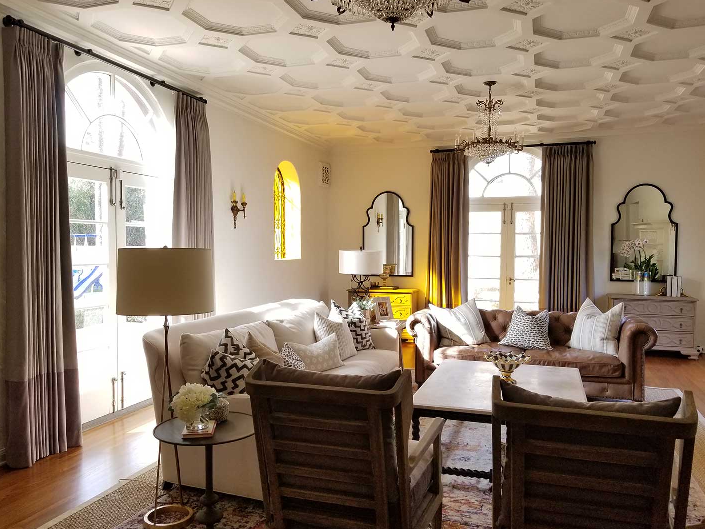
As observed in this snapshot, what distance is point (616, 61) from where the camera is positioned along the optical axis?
463 centimetres

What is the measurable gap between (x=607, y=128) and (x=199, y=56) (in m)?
5.32

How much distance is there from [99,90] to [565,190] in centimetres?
567

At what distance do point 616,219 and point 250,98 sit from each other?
4.95 metres

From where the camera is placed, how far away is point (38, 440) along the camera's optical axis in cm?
351

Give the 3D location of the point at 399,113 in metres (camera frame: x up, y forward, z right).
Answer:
(1.74, 6.39, 0.54)

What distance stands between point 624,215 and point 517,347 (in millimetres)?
3240

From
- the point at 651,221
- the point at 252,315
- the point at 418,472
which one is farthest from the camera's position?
the point at 651,221

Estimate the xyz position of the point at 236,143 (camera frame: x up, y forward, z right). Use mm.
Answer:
(1303, 5972, -1250)

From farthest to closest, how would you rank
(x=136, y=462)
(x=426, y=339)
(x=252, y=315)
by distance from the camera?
(x=426, y=339) > (x=252, y=315) > (x=136, y=462)

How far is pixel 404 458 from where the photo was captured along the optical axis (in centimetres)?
190

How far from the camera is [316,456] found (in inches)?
76.7

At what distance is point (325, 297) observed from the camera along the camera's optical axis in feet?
27.9

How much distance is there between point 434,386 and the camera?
370 centimetres

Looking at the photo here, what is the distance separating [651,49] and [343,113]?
316cm

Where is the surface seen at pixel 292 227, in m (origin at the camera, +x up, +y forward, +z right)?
(0.51, 7.59, -0.82)

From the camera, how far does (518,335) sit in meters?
5.28

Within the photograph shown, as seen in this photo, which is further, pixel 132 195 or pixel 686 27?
pixel 132 195

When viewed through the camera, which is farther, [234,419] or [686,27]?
[686,27]

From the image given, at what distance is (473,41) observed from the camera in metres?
4.22

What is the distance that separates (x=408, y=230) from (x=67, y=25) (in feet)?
17.5

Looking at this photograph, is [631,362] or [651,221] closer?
[631,362]

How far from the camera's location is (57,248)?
3.65 m
